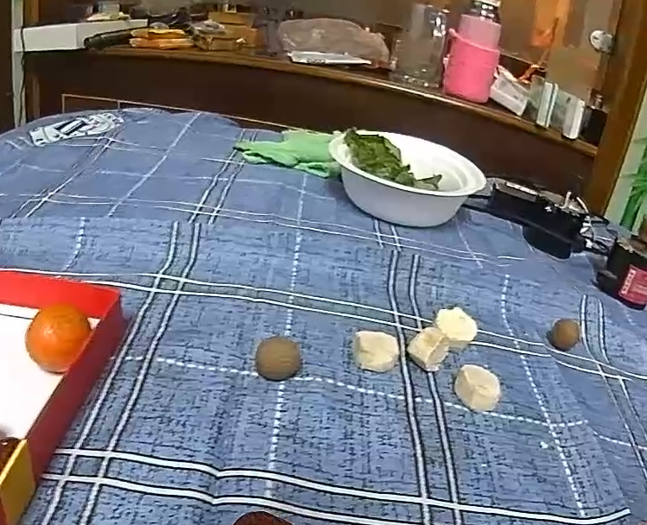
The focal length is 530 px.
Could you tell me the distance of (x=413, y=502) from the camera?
0.209m

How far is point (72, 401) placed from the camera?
8.30 inches

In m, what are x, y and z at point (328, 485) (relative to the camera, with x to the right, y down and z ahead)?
(0.003, 0.093, 0.210)

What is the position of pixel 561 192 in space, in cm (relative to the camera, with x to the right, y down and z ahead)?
(40.2, -14.0, 84.6)

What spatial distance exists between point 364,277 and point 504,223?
0.255 meters

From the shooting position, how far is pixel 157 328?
289mm

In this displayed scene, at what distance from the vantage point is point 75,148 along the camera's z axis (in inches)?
21.94

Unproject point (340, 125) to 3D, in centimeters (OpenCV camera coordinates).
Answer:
(3.3, -23.6, 89.0)

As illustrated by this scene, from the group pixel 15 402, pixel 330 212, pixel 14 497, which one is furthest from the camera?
pixel 330 212

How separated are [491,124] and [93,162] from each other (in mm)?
603

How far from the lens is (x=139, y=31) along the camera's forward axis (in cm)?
96.0

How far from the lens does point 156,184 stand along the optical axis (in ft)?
1.614

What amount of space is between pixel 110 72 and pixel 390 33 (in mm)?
563

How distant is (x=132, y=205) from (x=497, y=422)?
1.100 ft

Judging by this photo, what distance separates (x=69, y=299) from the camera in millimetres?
270

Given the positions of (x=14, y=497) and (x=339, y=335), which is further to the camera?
(x=339, y=335)

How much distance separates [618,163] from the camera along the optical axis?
2.610 ft

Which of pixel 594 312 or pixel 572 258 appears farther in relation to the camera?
pixel 572 258

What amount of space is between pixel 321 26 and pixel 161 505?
1.050 metres

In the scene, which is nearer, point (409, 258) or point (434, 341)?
point (434, 341)

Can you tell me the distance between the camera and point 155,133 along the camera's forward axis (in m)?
0.615

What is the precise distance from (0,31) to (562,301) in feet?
4.804

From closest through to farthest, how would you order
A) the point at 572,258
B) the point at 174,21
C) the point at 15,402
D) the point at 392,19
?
1. the point at 15,402
2. the point at 572,258
3. the point at 392,19
4. the point at 174,21
